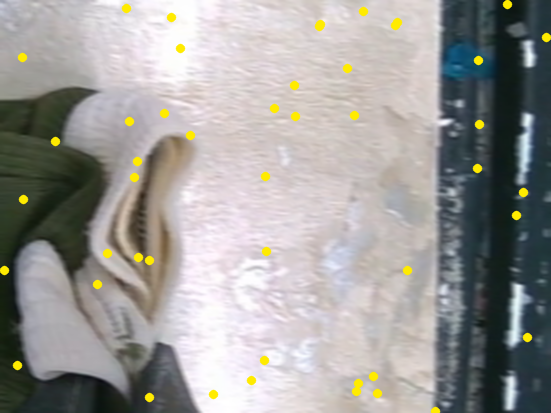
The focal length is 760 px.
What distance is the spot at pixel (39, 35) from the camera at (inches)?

6.0 inches.

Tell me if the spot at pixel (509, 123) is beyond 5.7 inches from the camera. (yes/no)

Yes.

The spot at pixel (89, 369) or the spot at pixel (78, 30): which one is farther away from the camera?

The spot at pixel (78, 30).

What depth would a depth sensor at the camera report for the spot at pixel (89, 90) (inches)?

6.1 inches.

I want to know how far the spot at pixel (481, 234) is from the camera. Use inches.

8.3 inches.

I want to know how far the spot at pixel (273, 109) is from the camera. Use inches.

7.0 inches.

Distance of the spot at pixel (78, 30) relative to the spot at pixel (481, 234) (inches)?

4.7 inches.

